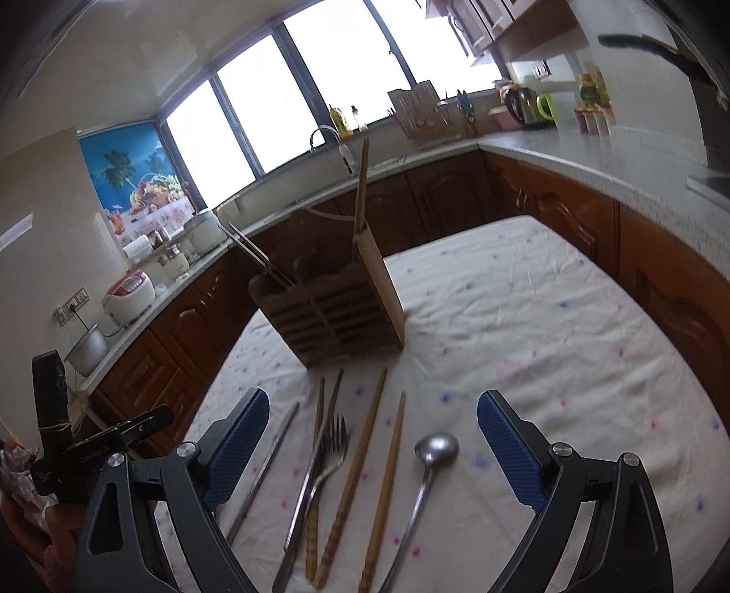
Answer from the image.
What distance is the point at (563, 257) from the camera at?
~32.5 cm.
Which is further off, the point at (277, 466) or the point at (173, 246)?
The point at (173, 246).
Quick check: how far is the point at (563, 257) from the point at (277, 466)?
~44.7 cm.
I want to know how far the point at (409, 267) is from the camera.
~48.2 cm.
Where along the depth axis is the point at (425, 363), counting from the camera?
~29.2 cm.
